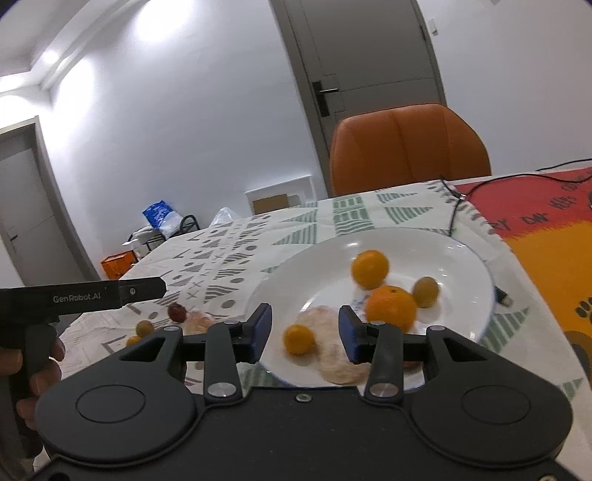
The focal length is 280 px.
Q: Give me the direct distance from pixel (303, 107) to pixel (90, 160). Use feet. A rough figure will do.
A: 6 ft
Q: Which lies at the greater depth: pixel (366, 67) or pixel (292, 272)?
A: pixel (366, 67)
Q: Check if pixel (454, 316) is closer to camera than pixel (90, 160). Yes or no?
A: yes
Q: Depth order question: does pixel (221, 192) come after pixel (215, 310) going away from the camera? Yes or no?
A: yes
Q: How far are pixel (215, 310) and pixel (366, 67) from each other, in feet? A rough figure will do.
A: 5 ft
Q: Compute the depth of pixel (303, 107) in camera coordinates. Use feet. A rough figure will do.
A: 5 ft
